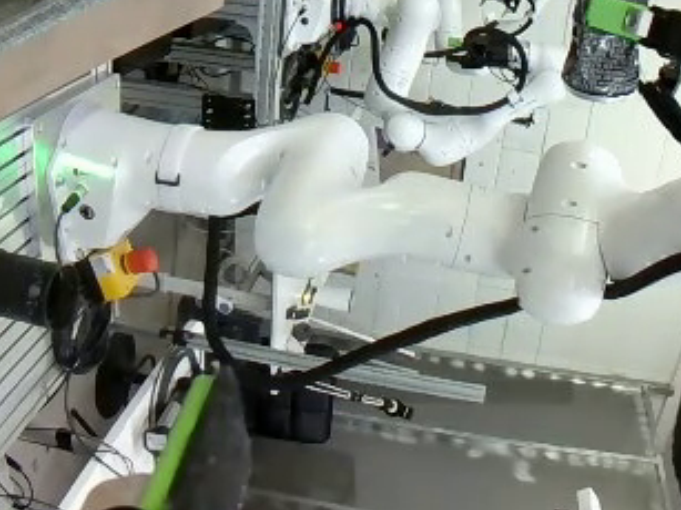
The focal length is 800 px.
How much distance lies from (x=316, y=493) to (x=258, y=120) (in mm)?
1963

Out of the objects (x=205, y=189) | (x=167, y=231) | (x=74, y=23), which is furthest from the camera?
(x=167, y=231)

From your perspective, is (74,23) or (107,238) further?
(107,238)

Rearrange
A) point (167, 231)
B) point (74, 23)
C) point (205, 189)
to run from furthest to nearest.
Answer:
point (167, 231) → point (205, 189) → point (74, 23)

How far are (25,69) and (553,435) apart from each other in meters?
3.572

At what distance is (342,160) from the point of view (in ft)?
3.226

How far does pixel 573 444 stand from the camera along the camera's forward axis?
3.772 m

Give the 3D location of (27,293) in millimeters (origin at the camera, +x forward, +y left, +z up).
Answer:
(903, 369, -50)

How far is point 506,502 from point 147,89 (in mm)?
2375

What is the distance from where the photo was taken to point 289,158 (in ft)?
3.198

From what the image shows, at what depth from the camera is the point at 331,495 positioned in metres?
3.464

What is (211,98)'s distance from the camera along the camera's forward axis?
2245 millimetres

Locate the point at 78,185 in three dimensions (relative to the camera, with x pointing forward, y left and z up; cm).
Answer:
(100.3, 33.9, 8.5)

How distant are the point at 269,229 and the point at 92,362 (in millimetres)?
451

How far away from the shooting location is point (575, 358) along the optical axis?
415.4 centimetres

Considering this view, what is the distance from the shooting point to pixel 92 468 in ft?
3.576

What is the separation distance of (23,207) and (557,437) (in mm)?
3345

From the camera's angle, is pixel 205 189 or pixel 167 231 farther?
pixel 167 231

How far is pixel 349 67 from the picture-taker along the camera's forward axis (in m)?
2.655

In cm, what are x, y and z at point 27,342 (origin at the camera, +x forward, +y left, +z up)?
(103.6, 42.5, -12.3)

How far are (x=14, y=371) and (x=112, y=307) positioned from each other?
0.238 meters

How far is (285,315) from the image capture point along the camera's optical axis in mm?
2363
